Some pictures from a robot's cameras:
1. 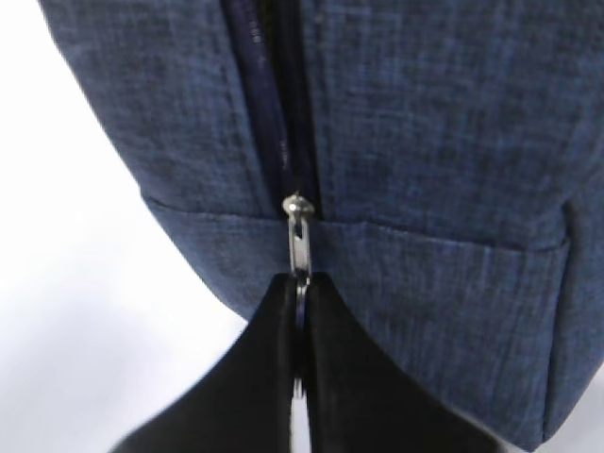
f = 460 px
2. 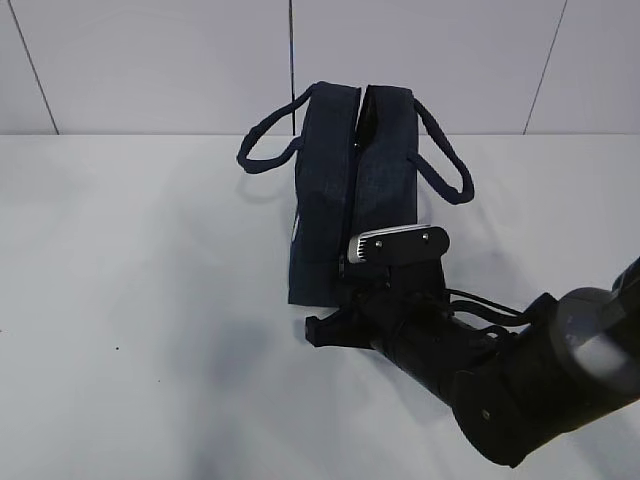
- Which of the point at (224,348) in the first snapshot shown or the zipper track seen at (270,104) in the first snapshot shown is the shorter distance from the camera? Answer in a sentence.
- The zipper track seen at (270,104) in the first snapshot shown is in front.
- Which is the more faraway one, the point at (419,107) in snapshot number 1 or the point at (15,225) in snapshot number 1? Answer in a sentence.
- The point at (15,225) in snapshot number 1 is the farther one.
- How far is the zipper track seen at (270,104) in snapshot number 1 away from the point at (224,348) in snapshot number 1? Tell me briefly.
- Approximately 0.138 meters.
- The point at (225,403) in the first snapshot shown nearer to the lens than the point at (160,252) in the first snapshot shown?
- yes
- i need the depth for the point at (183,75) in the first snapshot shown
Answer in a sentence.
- It's 0.088 meters away.
